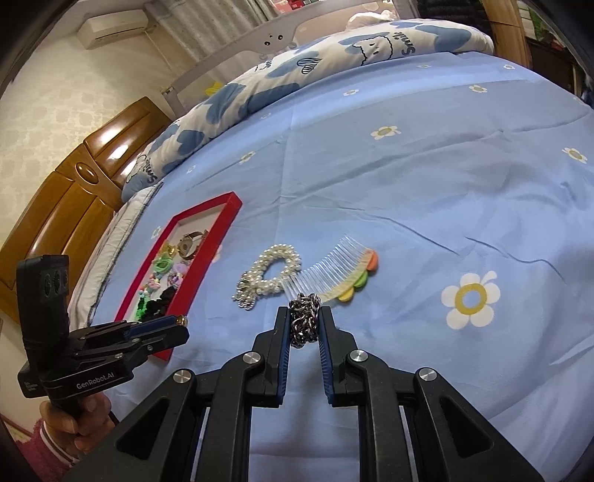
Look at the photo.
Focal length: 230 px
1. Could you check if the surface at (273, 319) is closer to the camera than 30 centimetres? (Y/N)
Y
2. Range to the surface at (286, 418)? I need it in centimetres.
14 centimetres
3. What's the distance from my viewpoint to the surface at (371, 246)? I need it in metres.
0.21 metres
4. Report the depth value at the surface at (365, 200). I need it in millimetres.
248 millimetres
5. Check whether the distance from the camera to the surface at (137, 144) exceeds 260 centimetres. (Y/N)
N
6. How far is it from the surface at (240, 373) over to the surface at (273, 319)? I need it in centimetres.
14 centimetres
